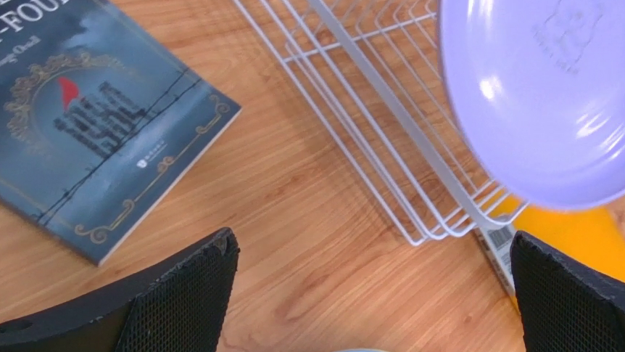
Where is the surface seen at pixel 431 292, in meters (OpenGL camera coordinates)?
(0.103, -0.101, -0.395)

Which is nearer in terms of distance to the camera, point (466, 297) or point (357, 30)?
point (466, 297)

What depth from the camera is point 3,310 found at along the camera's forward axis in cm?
27.7

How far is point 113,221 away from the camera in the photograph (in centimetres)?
30.1

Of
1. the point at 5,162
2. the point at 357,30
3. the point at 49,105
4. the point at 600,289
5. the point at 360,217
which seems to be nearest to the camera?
the point at 600,289

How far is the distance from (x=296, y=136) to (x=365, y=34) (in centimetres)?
14.7

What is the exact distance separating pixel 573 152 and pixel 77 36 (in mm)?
327

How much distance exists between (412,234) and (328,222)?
0.271 ft

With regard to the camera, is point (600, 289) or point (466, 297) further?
point (466, 297)

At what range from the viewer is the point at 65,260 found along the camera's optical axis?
29.9cm

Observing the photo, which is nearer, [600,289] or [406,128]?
[600,289]

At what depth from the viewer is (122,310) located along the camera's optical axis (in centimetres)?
8.9

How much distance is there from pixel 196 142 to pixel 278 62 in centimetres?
13.0

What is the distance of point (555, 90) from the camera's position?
0.24 m

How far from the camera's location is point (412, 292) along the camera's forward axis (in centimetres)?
38.6

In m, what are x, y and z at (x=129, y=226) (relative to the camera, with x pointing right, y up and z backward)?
(-0.110, -0.031, -0.303)

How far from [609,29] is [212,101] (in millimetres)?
267

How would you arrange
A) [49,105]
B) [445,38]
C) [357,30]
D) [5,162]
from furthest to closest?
[357,30]
[49,105]
[5,162]
[445,38]

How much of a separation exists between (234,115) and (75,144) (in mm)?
104

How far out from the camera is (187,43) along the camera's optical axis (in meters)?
0.40

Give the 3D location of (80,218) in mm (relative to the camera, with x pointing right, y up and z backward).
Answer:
(-135, -25, -296)

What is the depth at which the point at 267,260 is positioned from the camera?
1.144ft

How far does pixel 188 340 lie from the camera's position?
0.12m
